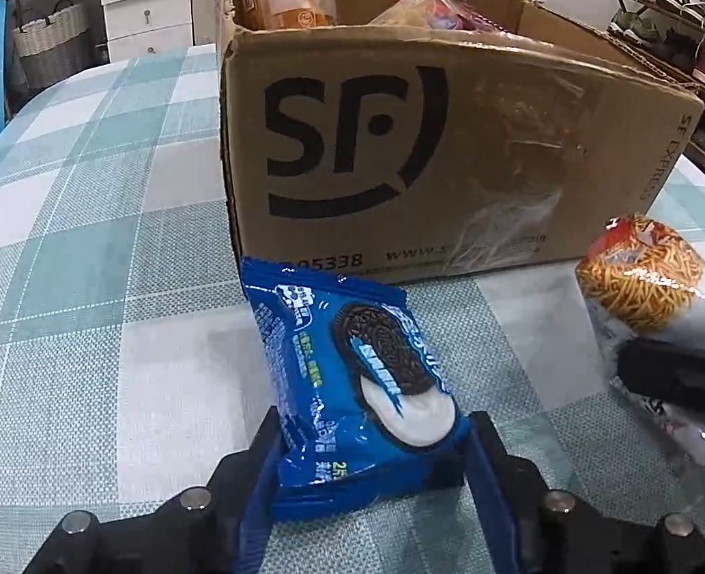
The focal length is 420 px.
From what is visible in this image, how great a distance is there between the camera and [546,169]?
136 mm

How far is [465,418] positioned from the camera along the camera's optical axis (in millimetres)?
110

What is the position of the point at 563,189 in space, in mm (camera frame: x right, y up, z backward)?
(81, 39, -146)

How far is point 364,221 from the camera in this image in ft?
0.445

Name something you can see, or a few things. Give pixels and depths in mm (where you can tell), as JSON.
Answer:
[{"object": "checked tablecloth", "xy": [50, 327], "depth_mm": 146}, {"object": "shoe rack", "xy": [693, 26]}, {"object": "blue cookie pack", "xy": [350, 361], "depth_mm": 106}, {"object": "fried-noodle snack bag", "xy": [642, 279], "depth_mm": 104}, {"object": "cardboard SF box", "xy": [458, 156], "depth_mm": 124}]

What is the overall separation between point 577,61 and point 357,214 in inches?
3.49

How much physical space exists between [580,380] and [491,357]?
1.54 inches

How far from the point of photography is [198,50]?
1.322 feet

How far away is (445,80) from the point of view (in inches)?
4.09

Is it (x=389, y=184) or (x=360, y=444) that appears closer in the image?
(x=360, y=444)

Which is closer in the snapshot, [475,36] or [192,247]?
[475,36]

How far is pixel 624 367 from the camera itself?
114mm

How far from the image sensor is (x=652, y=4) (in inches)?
41.99

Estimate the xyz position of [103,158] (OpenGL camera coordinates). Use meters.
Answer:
(-0.169, 0.088, -0.238)

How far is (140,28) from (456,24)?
176.6cm

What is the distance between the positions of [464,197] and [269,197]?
0.065 metres

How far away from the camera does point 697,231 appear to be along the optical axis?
23.9 centimetres
